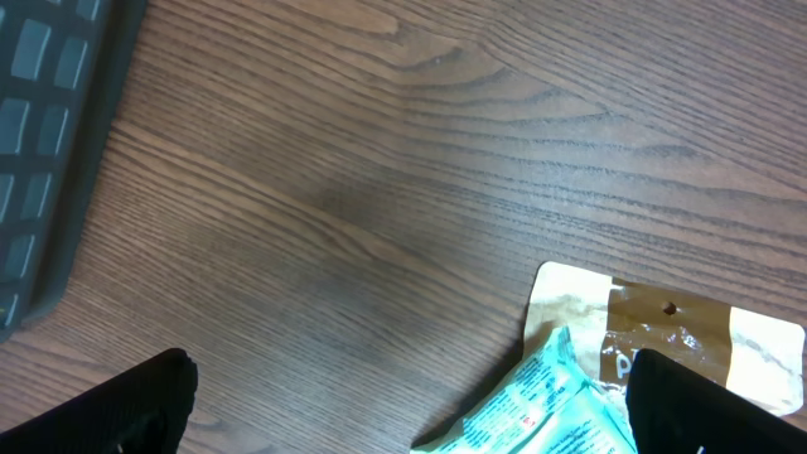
- To narrow the gap between the brown-and-white packet seen at (738, 346) and the teal packet seen at (545, 414) by nudging only the teal packet seen at (545, 414), which side of the teal packet seen at (545, 414) do you touch, right or left, in the camera's view? Return JSON.
- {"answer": "left"}
- Does the brown-and-white packet seen at (738, 346) sit sideways between the teal packet seen at (545, 414) and the image's right edge? Return JSON.
- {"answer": "yes"}
